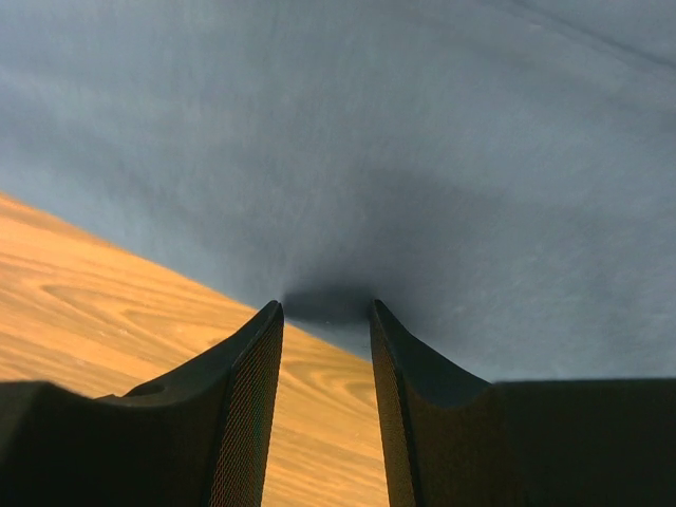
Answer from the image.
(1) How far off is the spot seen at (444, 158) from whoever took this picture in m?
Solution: About 0.121 m
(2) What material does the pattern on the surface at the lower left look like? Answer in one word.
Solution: Wood
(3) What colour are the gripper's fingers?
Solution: The gripper's fingers are black or very dark.
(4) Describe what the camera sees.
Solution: A large piece of grey-blue fabric covers most of the view, lying over an orange-brown surface with a wood grain. Two dark gripper fingers reach in from the bottom, with their tips near the edge of the fabric.
